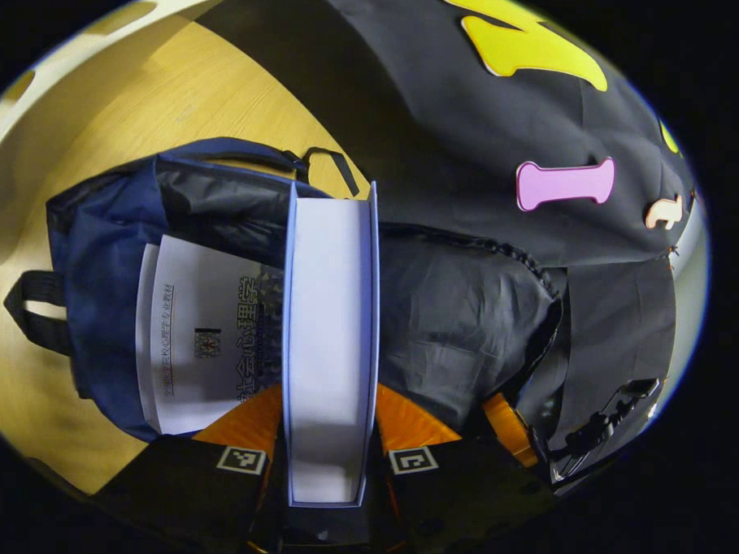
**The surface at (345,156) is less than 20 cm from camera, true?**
nope

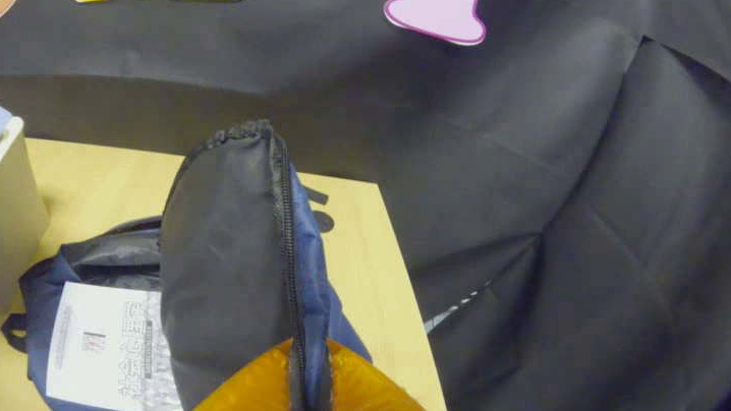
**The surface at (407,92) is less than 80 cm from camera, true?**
yep

